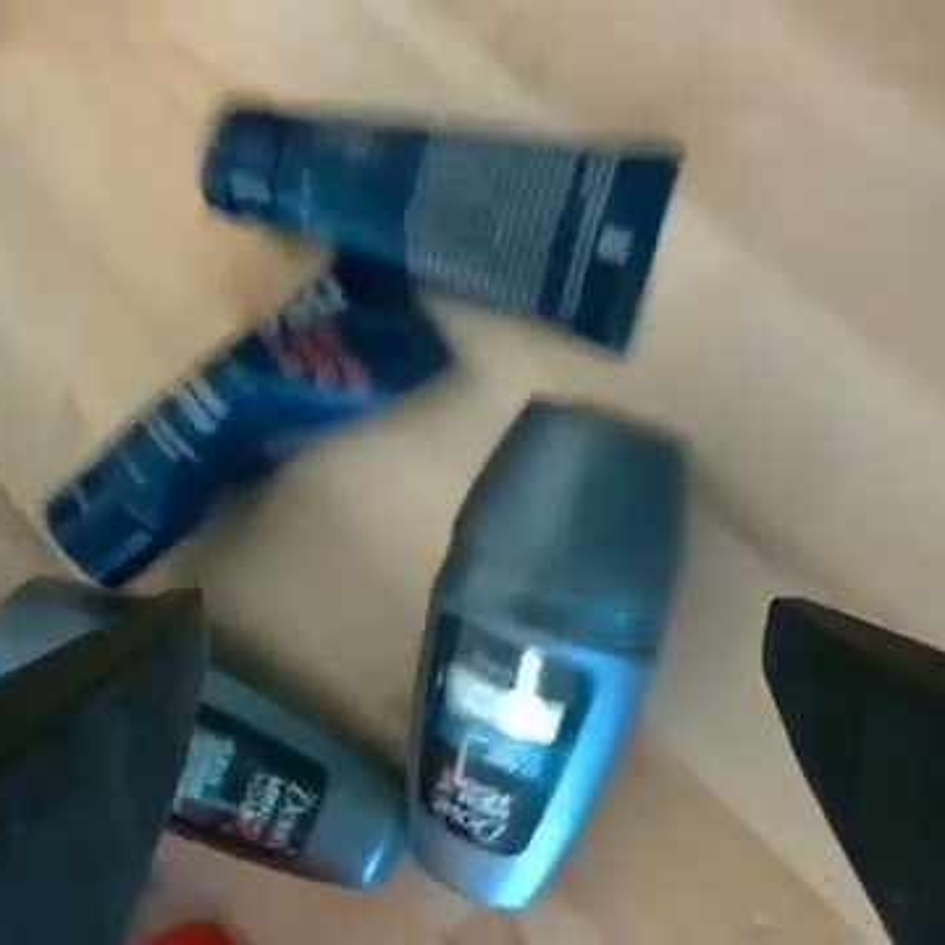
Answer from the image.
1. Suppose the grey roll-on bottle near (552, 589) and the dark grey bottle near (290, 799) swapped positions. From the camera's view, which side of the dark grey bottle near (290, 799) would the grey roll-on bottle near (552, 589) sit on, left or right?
left
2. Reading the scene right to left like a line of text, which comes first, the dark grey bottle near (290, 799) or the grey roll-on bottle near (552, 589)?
the grey roll-on bottle
